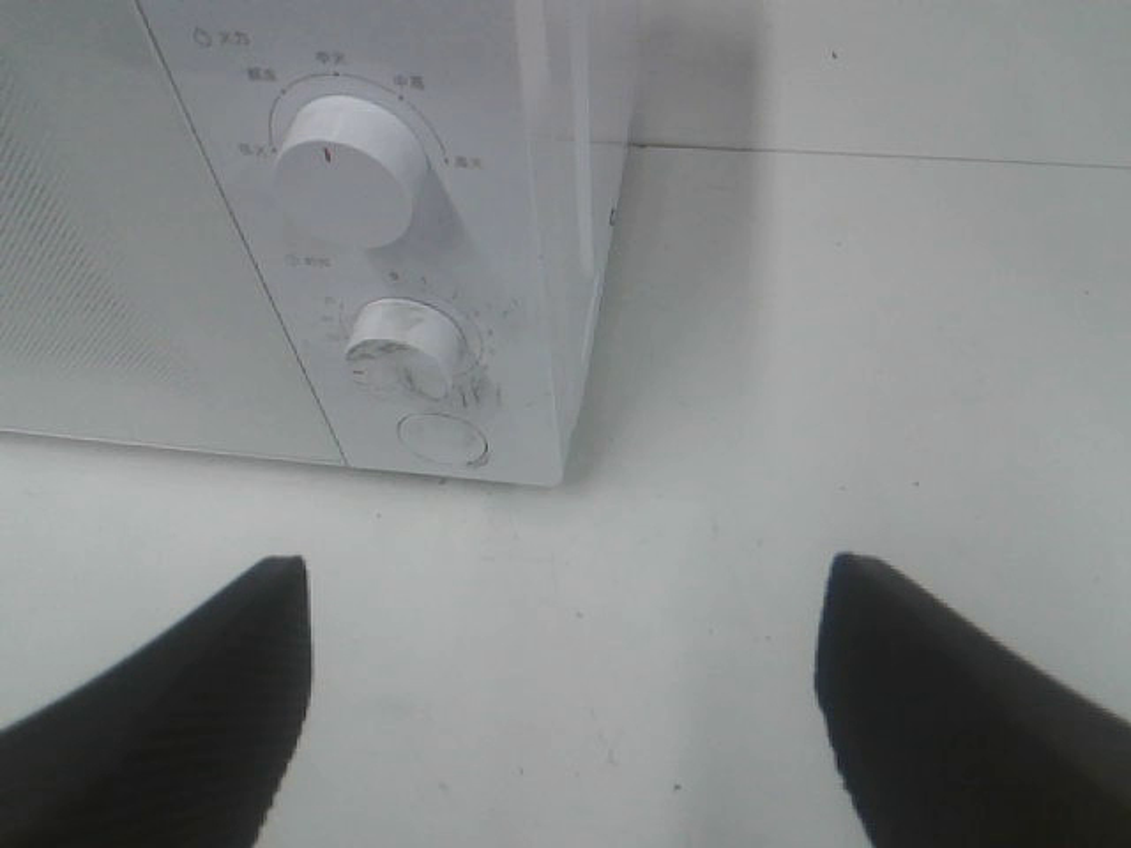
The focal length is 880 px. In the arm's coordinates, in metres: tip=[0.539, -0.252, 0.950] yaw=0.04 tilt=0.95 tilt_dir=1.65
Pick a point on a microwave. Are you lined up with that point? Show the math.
Microwave: at (308, 230)
Going straight down, the gripper lands at: (587, 837)
Offset right in the image ≈ -0.071 m
Offset up in the image ≈ 0.131 m
Image right, in the arm's axes = (cos(yaw), sin(yaw)) = (cos(0.04), sin(0.04)) = (0.999, 0.040)
Image up, in the arm's axes = (-sin(yaw), cos(yaw)) = (-0.040, 0.999)
Move = offset right × image right + offset up × image up = -0.071 × (0.999, 0.040) + 0.131 × (-0.040, 0.999) = (-0.076, 0.128) m
Goal = tip + move = (0.539, -0.252) + (-0.076, 0.128) = (0.463, -0.124) m
Length of the move = √((-0.076)² + 0.128²) = 0.149 m
Lined up (within 0.02 m)? 0.149 ≥ 0.02, so no
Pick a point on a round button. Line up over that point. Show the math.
Round button: at (350, 166)
Going straight down, the gripper lands at: (587, 837)
Offset right in the image ≈ -0.054 m
Offset up in the image ≈ 0.130 m
Image right, in the arm's axes = (cos(yaw), sin(yaw)) = (cos(0.04), sin(0.04)) = (0.999, 0.040)
Image up, in the arm's axes = (-sin(yaw), cos(yaw)) = (-0.040, 0.999)
Move = offset right × image right + offset up × image up = -0.054 × (0.999, 0.040) + 0.130 × (-0.040, 0.999) = (-0.059, 0.128) m
Goal = tip + move = (0.539, -0.252) + (-0.059, 0.128) = (0.480, -0.124) m
Length of the move = √((-0.059)² + 0.128²) = 0.141 m
Lined up to begin with (within 0.02 m)? 0.141 ≥ 0.02, so no
